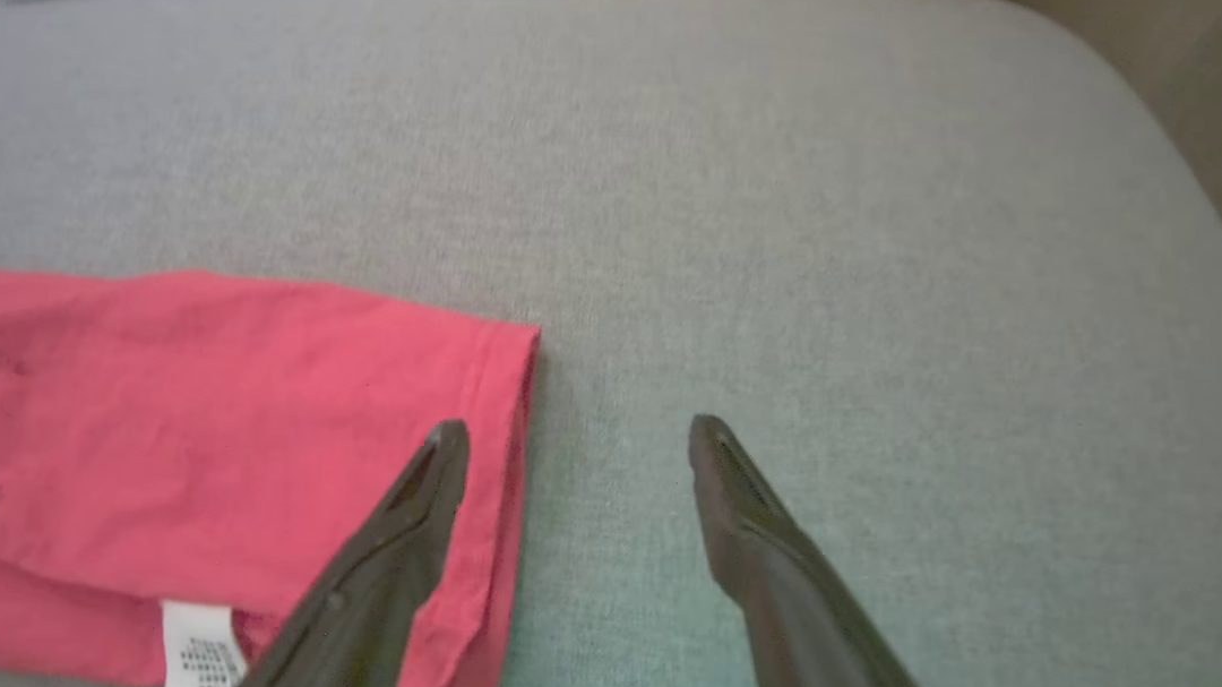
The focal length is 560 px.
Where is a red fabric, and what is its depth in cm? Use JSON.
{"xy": [134, 440], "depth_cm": 16.4}
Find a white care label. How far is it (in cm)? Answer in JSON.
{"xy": [204, 655], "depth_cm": 14.5}
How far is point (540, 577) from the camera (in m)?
0.16
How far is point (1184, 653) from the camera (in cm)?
14.6
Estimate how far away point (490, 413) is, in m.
0.16
